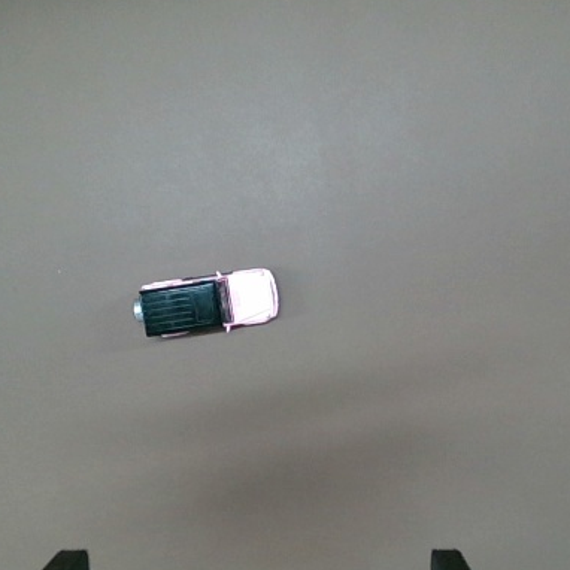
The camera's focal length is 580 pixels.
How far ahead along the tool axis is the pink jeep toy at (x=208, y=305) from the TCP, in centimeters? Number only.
36.7

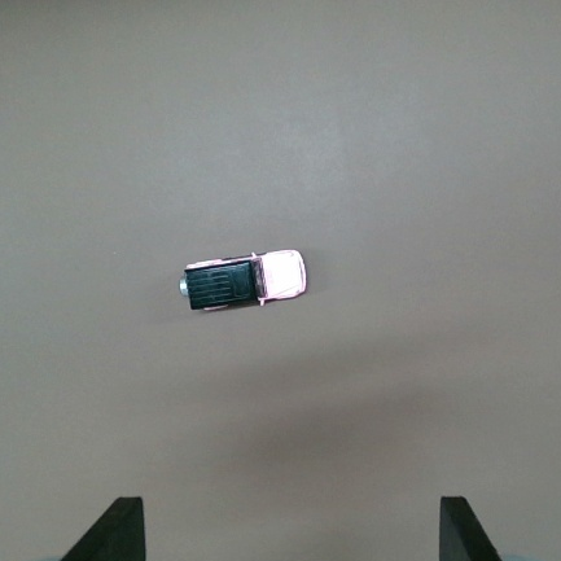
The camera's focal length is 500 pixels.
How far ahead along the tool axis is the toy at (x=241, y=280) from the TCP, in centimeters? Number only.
36.4

